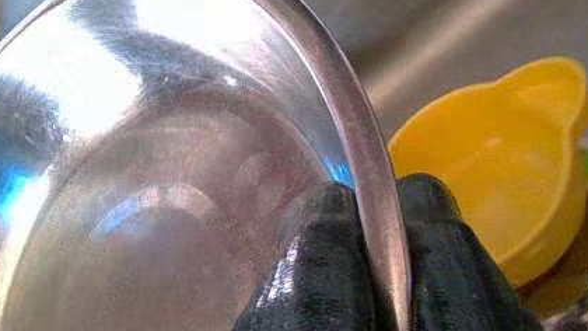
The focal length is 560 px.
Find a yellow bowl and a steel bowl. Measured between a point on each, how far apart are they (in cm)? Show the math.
Yellow bowl: pixel (499, 139), depth ≈ 26.9 cm
Steel bowl: pixel (79, 244), depth ≈ 17.8 cm
Difference in the image plane ≈ 16.8 cm
Depth difference = 26.9 − 17.8 = 9.1 cm
Straight-line distance = √(difference in the image plane² + depth difference²) = √(16.8² + 9.1²) = 19.1 cm
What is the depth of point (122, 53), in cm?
16.4
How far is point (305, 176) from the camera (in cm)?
12.1
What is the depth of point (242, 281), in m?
0.131
